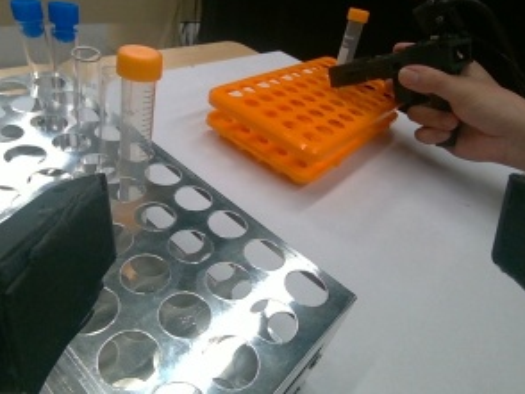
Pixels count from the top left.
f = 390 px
**Question:** Determine whether the orange cap at [140, 59] is narrower than 3.2 centimetres.
**Answer:** yes

**Question:** I need to know which is nearer the camera, the orange rack or the orange cap at [140, 59].
**Answer:** the orange cap

